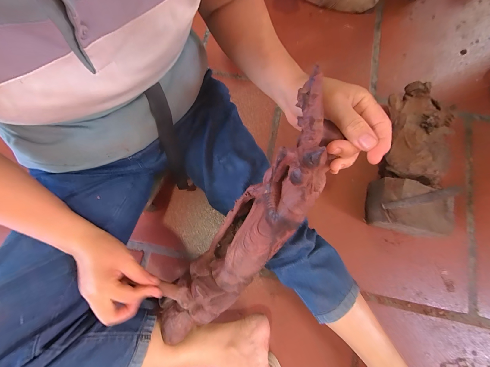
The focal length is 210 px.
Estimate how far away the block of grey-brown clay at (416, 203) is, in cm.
46.7
